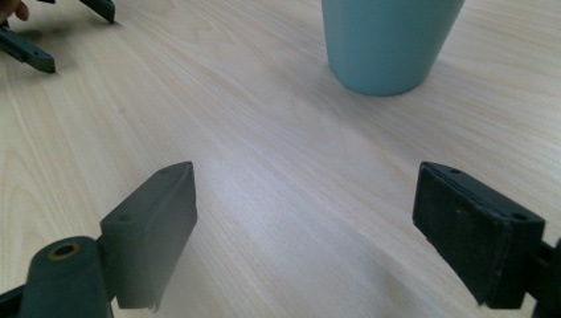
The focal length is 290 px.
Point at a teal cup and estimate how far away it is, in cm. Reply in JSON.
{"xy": [387, 35], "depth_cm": 15.3}
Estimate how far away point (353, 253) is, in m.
0.13
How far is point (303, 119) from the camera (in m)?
0.19
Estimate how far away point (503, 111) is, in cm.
17.2
